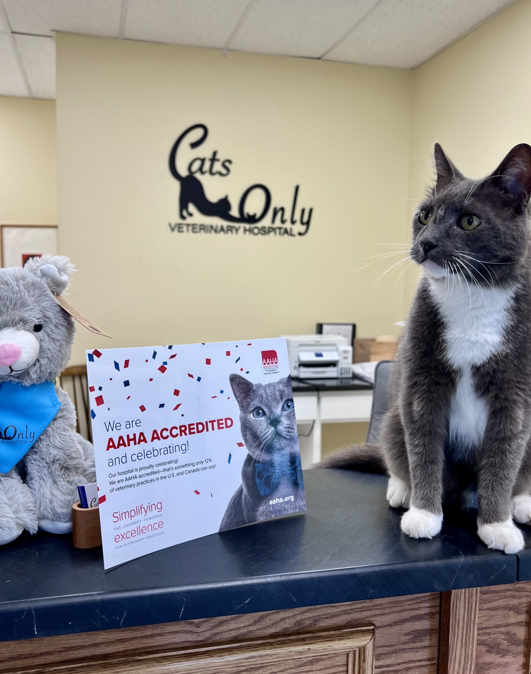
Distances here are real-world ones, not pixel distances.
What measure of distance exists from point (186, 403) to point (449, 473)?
418mm

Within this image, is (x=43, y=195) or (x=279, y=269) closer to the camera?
(x=279, y=269)

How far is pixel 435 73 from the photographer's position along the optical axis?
3388 millimetres

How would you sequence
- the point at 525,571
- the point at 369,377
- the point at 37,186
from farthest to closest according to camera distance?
the point at 37,186 → the point at 369,377 → the point at 525,571

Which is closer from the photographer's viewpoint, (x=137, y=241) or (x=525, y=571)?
(x=525, y=571)

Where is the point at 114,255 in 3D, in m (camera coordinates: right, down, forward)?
(-0.93, -0.50, 3.24)

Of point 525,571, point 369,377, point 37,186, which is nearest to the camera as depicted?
point 525,571

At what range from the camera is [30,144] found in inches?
166

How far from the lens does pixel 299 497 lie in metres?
0.81

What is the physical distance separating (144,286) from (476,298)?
9.22 feet

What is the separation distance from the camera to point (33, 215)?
169 inches

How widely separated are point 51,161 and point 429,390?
4.33 meters

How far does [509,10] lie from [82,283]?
9.08 feet

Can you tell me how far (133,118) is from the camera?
10.5ft

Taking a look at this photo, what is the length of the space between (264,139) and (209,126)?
1.18 ft

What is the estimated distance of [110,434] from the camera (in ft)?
2.15

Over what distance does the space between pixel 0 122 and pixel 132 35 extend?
1659mm

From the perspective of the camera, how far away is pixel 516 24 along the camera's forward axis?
267 cm

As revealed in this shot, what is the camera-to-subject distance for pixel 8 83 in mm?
3841

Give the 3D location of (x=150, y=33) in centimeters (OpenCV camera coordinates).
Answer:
(-66, -175, 304)

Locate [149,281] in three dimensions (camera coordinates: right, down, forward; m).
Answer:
(-0.73, -0.35, 3.32)

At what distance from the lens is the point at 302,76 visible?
11.3 ft
